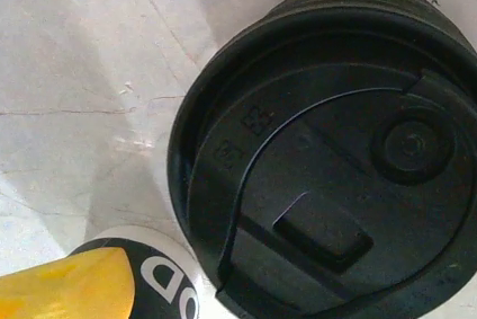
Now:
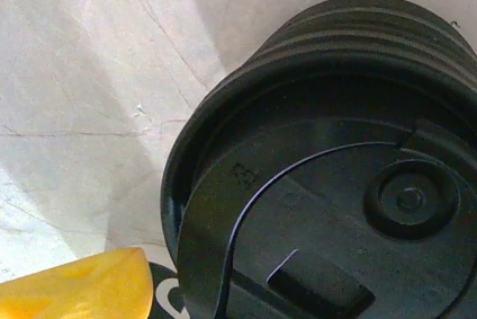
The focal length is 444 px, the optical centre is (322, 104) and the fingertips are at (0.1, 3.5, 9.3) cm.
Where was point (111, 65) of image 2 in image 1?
[101, 42]
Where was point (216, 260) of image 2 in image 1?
[227, 203]
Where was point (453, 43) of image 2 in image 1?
[439, 15]
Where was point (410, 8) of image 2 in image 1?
out of view
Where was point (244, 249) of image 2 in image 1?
[253, 192]
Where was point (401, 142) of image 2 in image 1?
[407, 88]
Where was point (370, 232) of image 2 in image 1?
[374, 177]
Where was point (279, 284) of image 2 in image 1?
[281, 229]
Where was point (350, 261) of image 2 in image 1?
[354, 205]
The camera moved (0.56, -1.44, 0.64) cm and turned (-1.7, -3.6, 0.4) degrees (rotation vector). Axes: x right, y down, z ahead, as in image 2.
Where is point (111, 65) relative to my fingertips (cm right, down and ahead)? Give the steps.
Same point in image 1: (101, 42)
Lens distortion: small
With the camera's turn undone = (101, 42) rotated by (1.7, 3.6, -0.4) degrees = (133, 32)
Disparity in y = 32 - 65 = -33 px
Pixels from centre = 32 - 104 = -72 px
Depth = (focal length · move down - pixels from centre · move ahead) / disparity = (444 · (-1.44) - (-72) · 0.64) / (-33) = (-639.36 - (-46.08)) / (-33) = -593.28 / (-33) = 18.0 cm
Right of the camera = (x - centre x) · depth / focal length = (111 - 322) · 18.0 / 444 = -8.6 cm
Down from the camera = (y - centre y) · depth / focal length = (65 - 104) · 18.0 / 444 = -1.6 cm
From the fingertips = (right, down, depth) - fingertips = (-8.6, -1.6, 18.0) - (0.1, 3.5, 9.3) = (-8.7, -5.1, 8.7) cm
Between the fingers? no
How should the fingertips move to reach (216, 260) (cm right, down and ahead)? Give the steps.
Same point in image 1: (227, 203)
Lens distortion: small
With the camera's turn undone = (227, 203) rotated by (1.7, 3.6, -0.4) degrees = (257, 189)
Disparity in y = 189 - 260 = -71 px
Pixels from centre = 189 - 104 = 85 px
Depth = (focal length · move down - pixels from centre · move ahead) / disparity = (444 · (-1.44) - 85 · 0.64) / (-71) = (-639.36 - 54.4) / (-71) = -693.76 / (-71) = 9.8 cm
Right of the camera = (x - centre x) · depth / focal length = (216 - 322) · 9.8 / 444 = -2.3 cm
Down from the camera = (y - centre y) · depth / focal length = (260 - 104) · 9.8 / 444 = 3.4 cm
From the fingertips = (right, down, depth) - fingertips = (-2.3, 3.4, 9.8) - (0.1, 3.5, 9.3) = (-2.4, -0.1, 0.5) cm
Between the fingers? maybe
